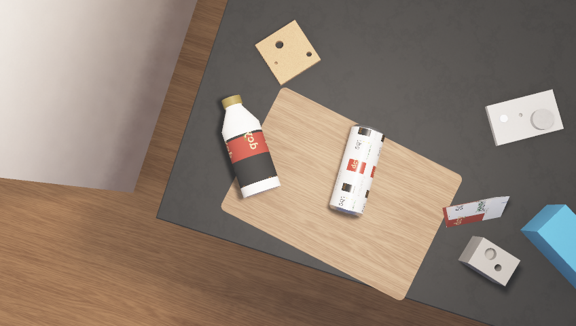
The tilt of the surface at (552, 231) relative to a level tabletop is 0°.
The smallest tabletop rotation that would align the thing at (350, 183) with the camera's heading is 18°.
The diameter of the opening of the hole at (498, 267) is 1 centimetre.
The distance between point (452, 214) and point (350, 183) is 16 centimetres.
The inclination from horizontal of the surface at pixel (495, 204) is 64°.
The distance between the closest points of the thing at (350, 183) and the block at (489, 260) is 17 centimetres.
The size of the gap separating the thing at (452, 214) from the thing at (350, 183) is 12 centimetres.
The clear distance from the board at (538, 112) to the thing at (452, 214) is 8 centimetres.
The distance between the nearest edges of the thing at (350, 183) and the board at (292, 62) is 12 centimetres.
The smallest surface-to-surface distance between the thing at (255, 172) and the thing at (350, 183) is 8 centimetres.
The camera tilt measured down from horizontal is 86°.
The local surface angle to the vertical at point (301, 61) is 90°.
